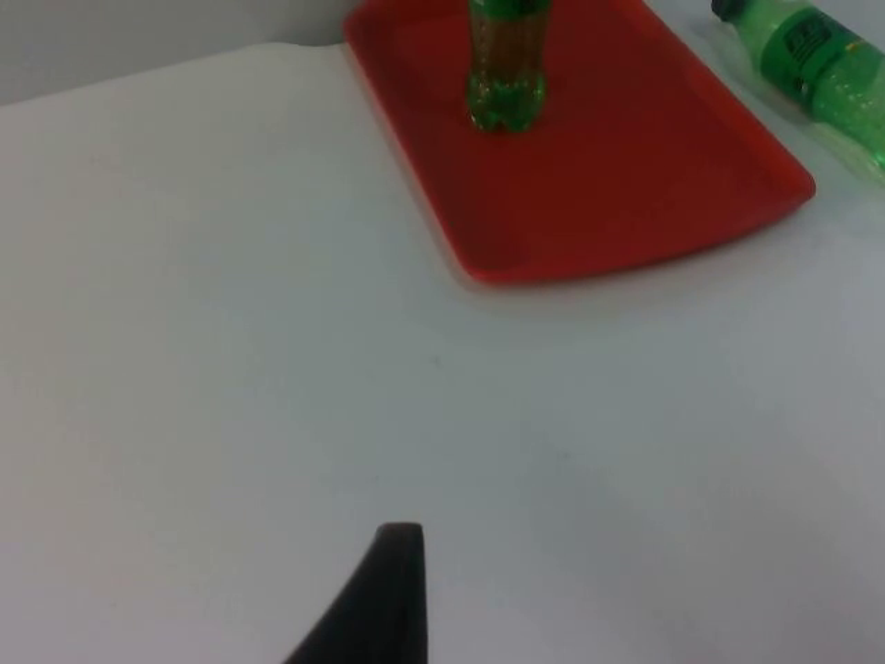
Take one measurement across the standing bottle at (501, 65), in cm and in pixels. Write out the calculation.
Actual span ≈ 5.2 cm
Opposite edges: (470, 64), (542, 67)
Span in the image = sqrt((542 - 470)^2 + (67 - 64)^2) = 72 px
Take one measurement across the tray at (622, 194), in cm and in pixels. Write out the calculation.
Actual span ≈ 27.4 cm
Opposite edges: (398, 142), (779, 142)
Span in the image = 779 - 398 = 381 px
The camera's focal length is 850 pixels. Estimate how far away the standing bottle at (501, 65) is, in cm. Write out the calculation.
Depth = focal length * actual span / span in the image = 850 * 5.2 / 72 = 61.4 cm
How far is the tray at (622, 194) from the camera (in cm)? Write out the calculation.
Depth = focal length * actual span / span in the image = 850 * 27.4 / 381 = 61.1 cm
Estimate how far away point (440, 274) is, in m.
0.551
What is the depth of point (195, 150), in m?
0.633
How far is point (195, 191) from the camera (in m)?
0.603
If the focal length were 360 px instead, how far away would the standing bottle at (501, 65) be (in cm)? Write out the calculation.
Depth = focal length * actual span / span in the image = 360 * 5.2 / 72 = 26.0 cm
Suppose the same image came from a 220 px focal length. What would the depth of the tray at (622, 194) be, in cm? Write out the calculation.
Depth = focal length * actual span / span in the image = 220 * 27.4 / 381 = 15.8 cm
